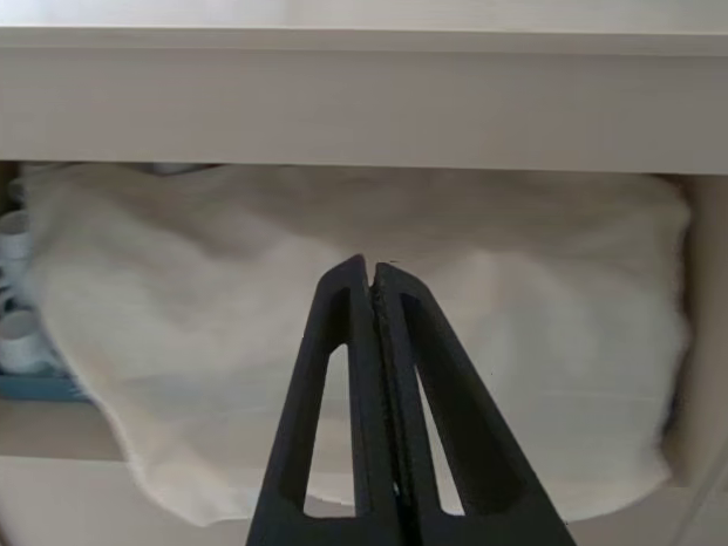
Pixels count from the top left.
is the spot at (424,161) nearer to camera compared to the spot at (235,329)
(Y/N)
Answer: Y
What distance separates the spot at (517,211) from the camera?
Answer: 79.9 cm
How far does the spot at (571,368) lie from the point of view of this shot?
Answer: 78.3 cm
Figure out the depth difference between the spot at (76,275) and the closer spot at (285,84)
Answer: 28.0 cm
